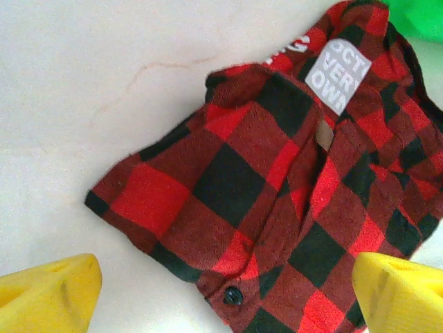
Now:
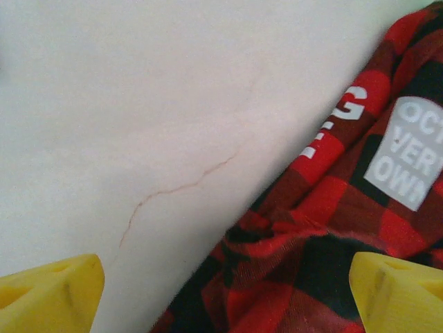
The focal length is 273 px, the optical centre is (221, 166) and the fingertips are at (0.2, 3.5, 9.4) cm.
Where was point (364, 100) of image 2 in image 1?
[308, 44]
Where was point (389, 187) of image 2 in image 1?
[321, 94]
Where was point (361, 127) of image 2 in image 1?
[304, 55]
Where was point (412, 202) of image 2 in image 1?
[337, 108]
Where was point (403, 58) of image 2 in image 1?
[335, 26]
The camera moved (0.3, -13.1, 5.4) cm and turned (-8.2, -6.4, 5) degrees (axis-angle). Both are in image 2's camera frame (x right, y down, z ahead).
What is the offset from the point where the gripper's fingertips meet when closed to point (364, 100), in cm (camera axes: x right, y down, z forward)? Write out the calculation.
Match in image 1: (308, 44)
Lens distortion: small
With the camera's turn undone = (308, 44) rotated by (8.2, 6.4, -5) degrees = (338, -23)
Disparity in y = -23 - 100 = -123 px
Pixels from centre = -23 - 166 = -189 px
Depth = (focal length * move down - pixels from centre * move ahead) / disparity = (273 * (-13.1) - (-189) * 5.4) / (-123) = (-3576.3 - (-1020.6)) / (-123) = -2555.7 / (-123) = 20.8 cm
Right of the camera = (x - centre x) * depth / focal length = (364 - 221) * 20.8 / 273 = 10.9 cm
Down from the camera = (y - centre y) * depth / focal length = (100 - 166) * 20.8 / 273 = -5.0 cm
Offset = (right, down, depth) - fingertips = (10.9, -5.0, 20.8) - (0.2, 3.5, 9.4) = (10.7, -8.5, 11.4) cm
Is that point where the fingertips would close? no
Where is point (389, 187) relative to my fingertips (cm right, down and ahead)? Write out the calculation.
Match in image 1: (321, 94)
Lens distortion: small
With the camera's turn undone = (321, 94) rotated by (8.2, 6.4, -5) degrees = (355, 34)
Disparity in y = 34 - 187 = -153 px
Pixels from centre = 34 - 166 = -132 px
Depth = (focal length * move down - pixels from centre * move ahead) / disparity = (273 * (-13.1) - (-132) * 5.4) / (-153) = (-3576.3 - (-712.8)) / (-153) = -2863.5 / (-153) = 18.7 cm
Right of the camera = (x - centre x) * depth / focal length = (389 - 221) * 18.7 / 273 = 11.5 cm
Down from the camera = (y - centre y) * depth / focal length = (187 - 166) * 18.7 / 273 = 1.4 cm
Offset = (right, down, depth) - fingertips = (11.5, 1.4, 18.7) - (0.2, 3.5, 9.4) = (11.3, -2.1, 9.3) cm
Is that point where the fingertips would close? no
